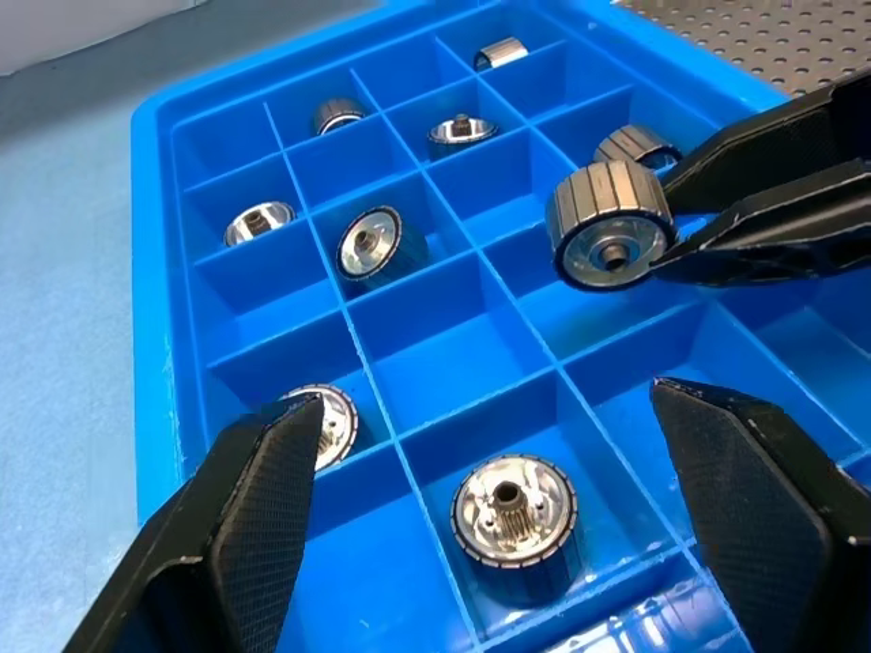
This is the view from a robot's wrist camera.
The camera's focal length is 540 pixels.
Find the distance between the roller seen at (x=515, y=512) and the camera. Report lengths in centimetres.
15 centimetres.
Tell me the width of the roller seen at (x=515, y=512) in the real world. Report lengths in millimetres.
33 millimetres.
